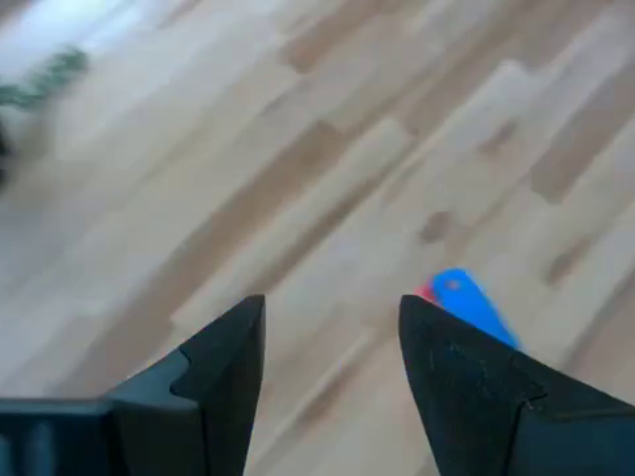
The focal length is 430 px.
What distance is point (53, 117) from the camera at? A rough figure will do.
~39cm
What distance is point (566, 262) from the camera at? A rough figure will do.
~41cm
What distance is point (53, 357) from the camera at? A rough figure will do.
~34cm
What distance is point (472, 339) from the camera at? A rough figure will do.
~8cm
What distance is point (409, 179) from the camera at? A rough figure will do.
~41cm
What distance is point (11, 246) from the camera at? A rough figure will do.
~36cm
